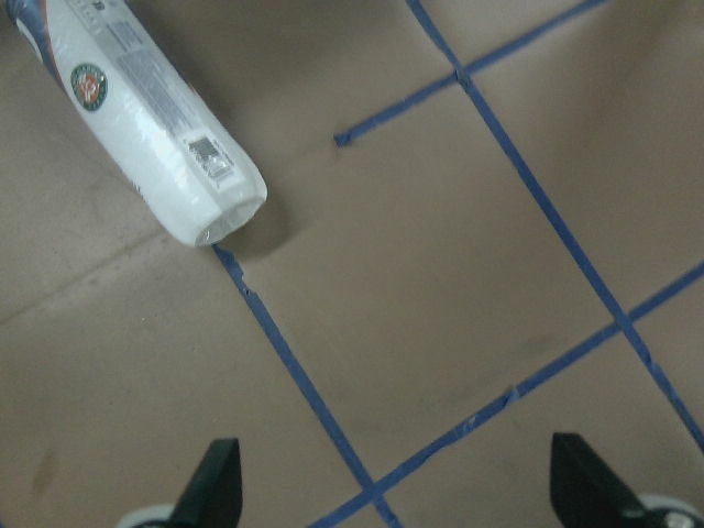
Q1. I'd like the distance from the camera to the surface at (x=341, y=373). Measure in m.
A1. about 0.384 m

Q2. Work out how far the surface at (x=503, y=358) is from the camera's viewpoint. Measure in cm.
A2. about 39.4 cm

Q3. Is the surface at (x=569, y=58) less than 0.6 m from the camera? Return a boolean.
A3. true

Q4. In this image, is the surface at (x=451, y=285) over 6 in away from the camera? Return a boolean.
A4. true

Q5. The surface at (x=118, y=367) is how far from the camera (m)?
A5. about 0.373 m

